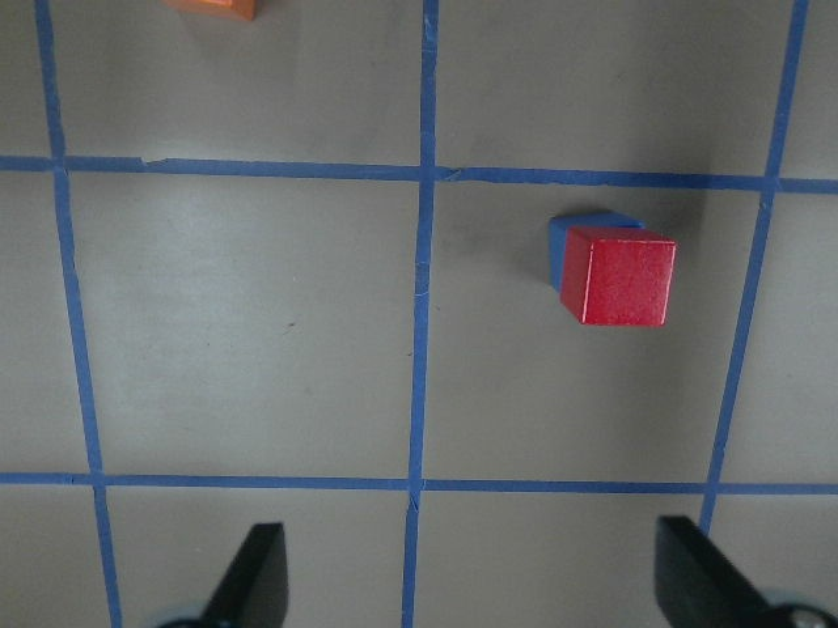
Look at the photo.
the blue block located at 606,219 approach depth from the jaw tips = 9.8 inches.
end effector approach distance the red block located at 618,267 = 7.4 inches.
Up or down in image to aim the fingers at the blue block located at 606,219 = Up.
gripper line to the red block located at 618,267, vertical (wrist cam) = Up by 2.5 inches.
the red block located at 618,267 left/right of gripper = Right.
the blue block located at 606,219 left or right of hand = Right.
